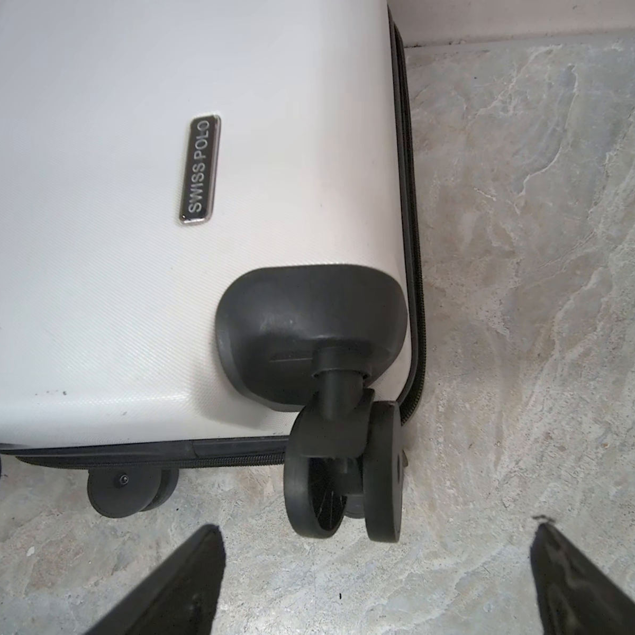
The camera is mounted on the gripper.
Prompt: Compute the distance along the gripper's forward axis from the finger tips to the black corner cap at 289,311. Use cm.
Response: 6.0

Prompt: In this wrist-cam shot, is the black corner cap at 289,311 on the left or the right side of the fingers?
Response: left

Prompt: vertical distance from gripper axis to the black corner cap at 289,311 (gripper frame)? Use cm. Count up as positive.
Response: 3.8

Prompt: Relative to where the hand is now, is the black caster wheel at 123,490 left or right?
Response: left

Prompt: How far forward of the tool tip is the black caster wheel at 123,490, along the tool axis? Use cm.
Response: 15.6

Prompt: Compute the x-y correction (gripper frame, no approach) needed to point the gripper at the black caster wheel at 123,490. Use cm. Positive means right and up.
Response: (-20.2, -15.0)

